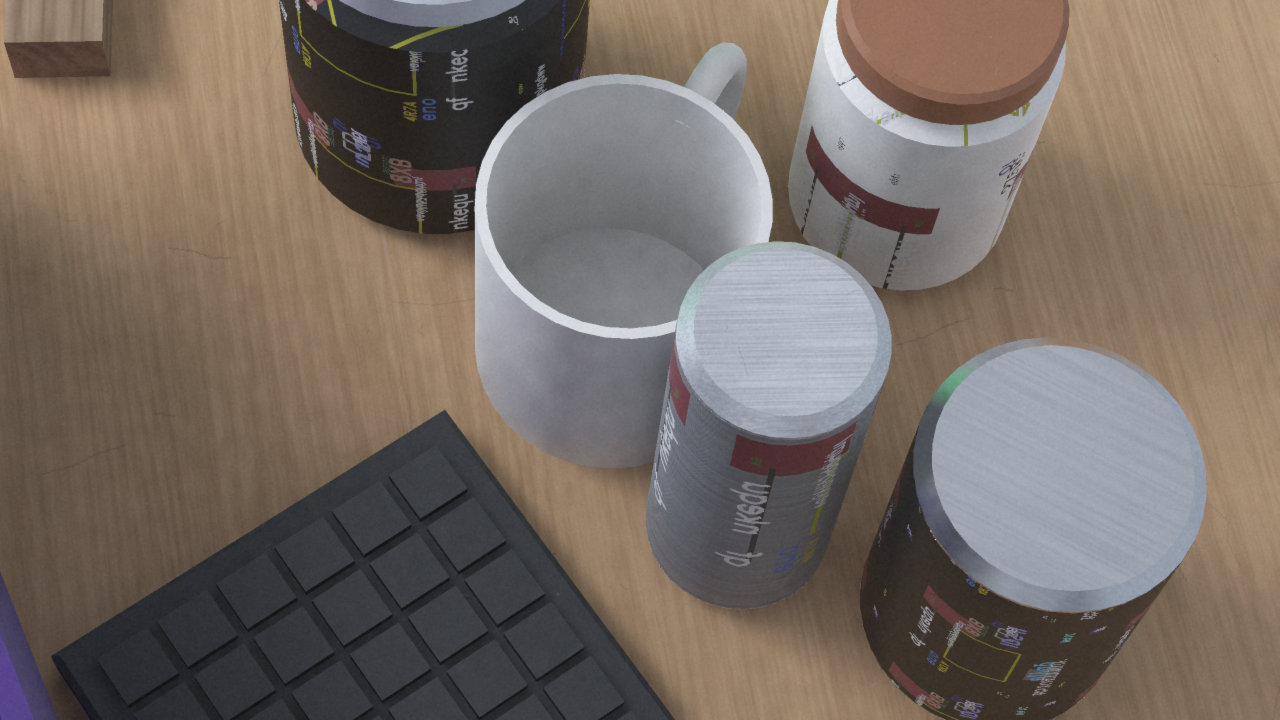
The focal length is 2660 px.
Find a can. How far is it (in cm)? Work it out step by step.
Pixel: (763, 421)
Endpoints: (663, 406), (862, 445)
Size in pixels = √((862 − 663)² + (445 − 406)²) = 203 px
True size ≈ 5.1 cm
Distance from the camera = focal length × true size / size in pixels = 2660 × 5.1 / 203 = 66.8 cm
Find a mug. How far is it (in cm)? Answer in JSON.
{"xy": [606, 249], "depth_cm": 79.9}
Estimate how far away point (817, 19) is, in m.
0.84
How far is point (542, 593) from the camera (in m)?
0.74
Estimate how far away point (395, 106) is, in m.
0.73
